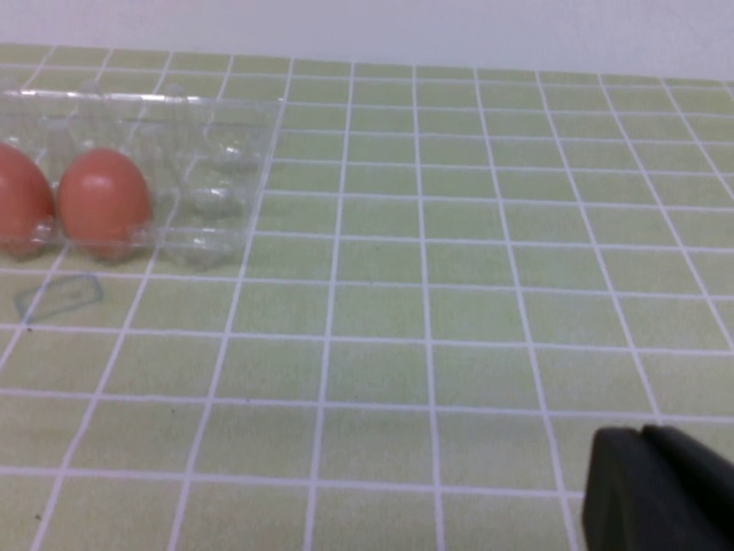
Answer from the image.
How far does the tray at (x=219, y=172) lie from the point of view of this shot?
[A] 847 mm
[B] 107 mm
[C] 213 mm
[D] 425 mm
D

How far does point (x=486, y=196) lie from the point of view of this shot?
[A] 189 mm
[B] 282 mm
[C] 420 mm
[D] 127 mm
C

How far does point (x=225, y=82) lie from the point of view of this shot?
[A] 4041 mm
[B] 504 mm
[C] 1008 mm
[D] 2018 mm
B

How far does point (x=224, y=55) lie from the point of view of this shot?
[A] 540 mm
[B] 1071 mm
A

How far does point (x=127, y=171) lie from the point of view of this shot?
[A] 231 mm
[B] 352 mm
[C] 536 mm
B

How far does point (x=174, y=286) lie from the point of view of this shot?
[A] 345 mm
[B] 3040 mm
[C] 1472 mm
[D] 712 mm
A

